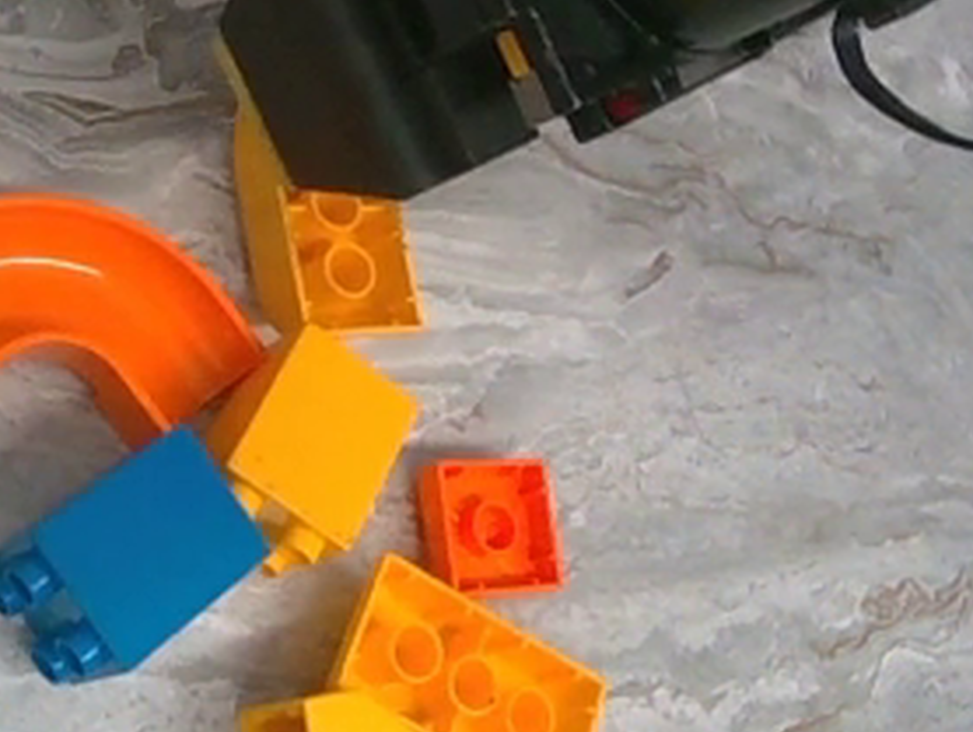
[request] If the small red-orange brick at [488, 520] drifted to the left in the image, would it gain clearance from the blue brick at [134, 555]?
[reply] No.
[request] Which way do you tap the blue brick at [134, 555], left or right in this view, to close the gap between it and the small red-orange brick at [488, 520]?
[reply] Right.
